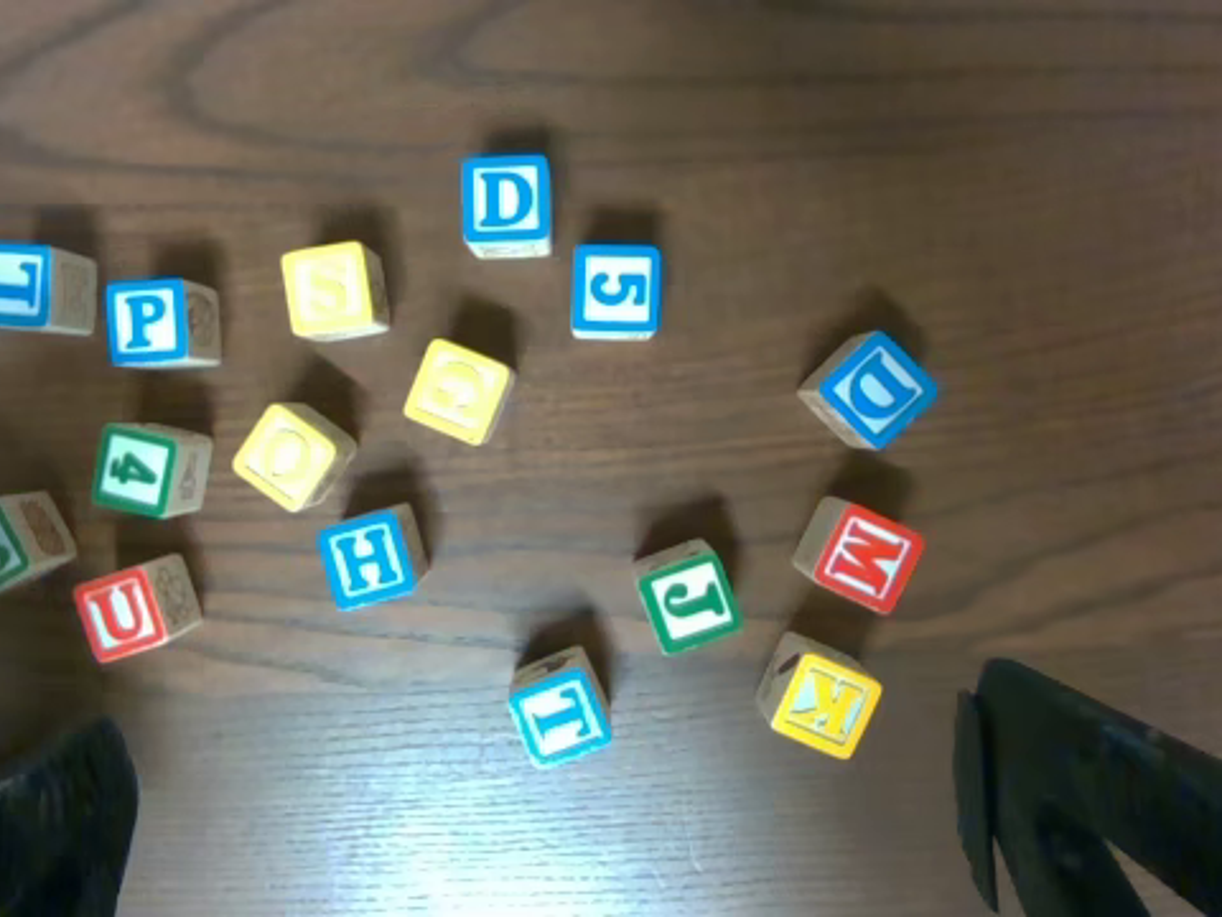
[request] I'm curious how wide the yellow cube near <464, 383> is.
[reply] My estimate is 31 millimetres.
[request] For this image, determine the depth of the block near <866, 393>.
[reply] Close to 282 millimetres.
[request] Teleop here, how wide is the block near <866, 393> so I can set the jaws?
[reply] Something like 34 millimetres.
